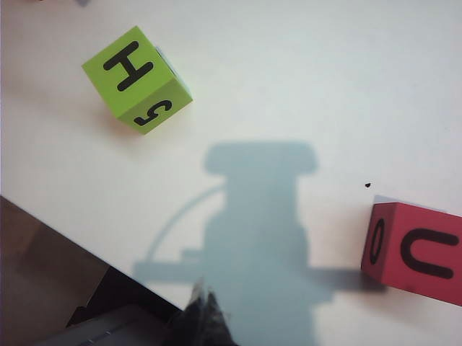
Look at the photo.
Of the red block at pixel (413, 248) or the green block at pixel (133, 79), which would a right-moving sweep hit last?
=> The red block
Knock the green block at pixel (133, 79) into the red block at pixel (413, 248): which way does the red block at pixel (413, 248) go on camera, left or right?
=> Right
